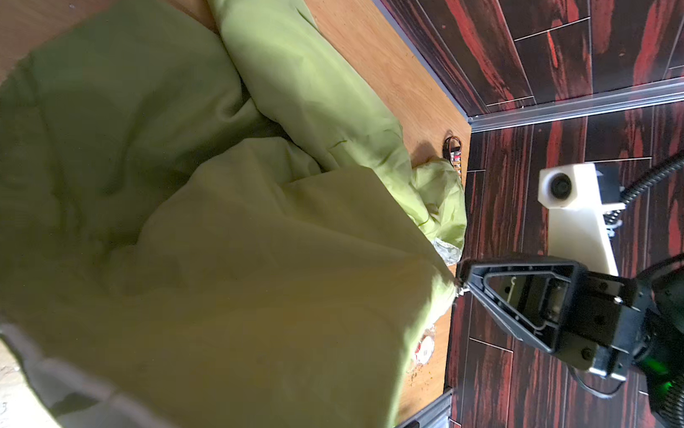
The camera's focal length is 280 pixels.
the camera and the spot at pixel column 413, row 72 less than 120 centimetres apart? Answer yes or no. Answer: Yes
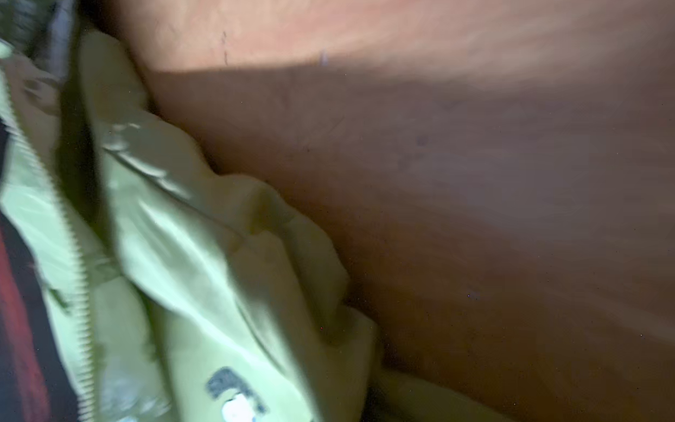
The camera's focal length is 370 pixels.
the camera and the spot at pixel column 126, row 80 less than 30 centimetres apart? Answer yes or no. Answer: Yes
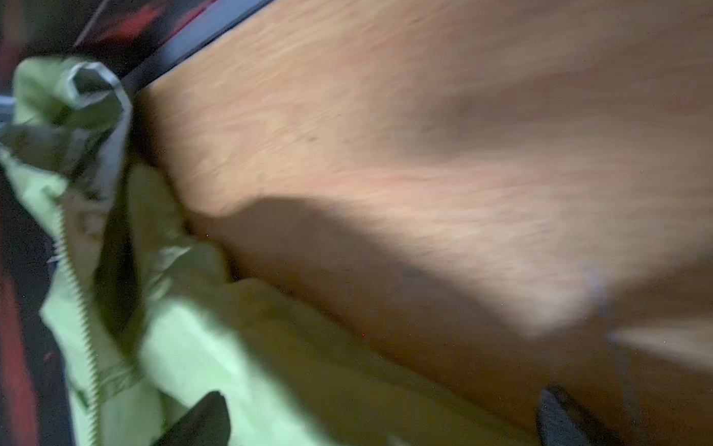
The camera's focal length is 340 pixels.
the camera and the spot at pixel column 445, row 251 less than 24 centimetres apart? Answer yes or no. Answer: Yes
